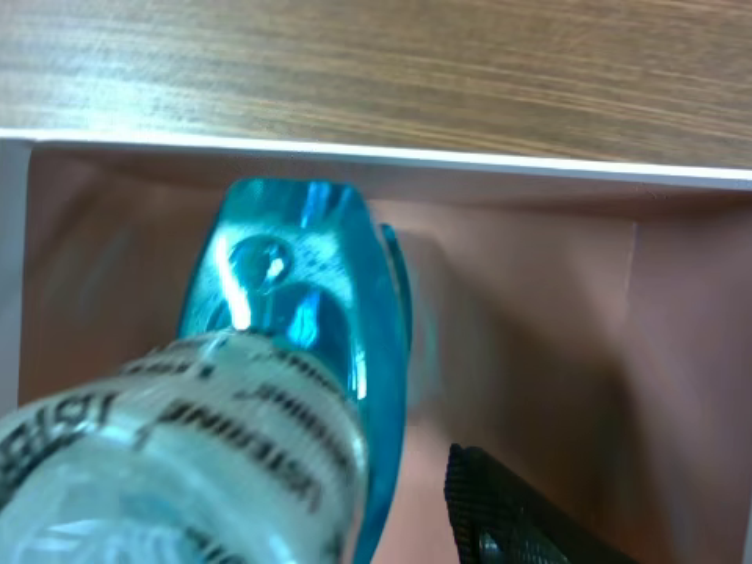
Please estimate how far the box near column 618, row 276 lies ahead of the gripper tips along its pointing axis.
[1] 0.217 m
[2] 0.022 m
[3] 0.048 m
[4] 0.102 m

4

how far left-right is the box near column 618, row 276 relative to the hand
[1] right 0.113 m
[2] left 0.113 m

1

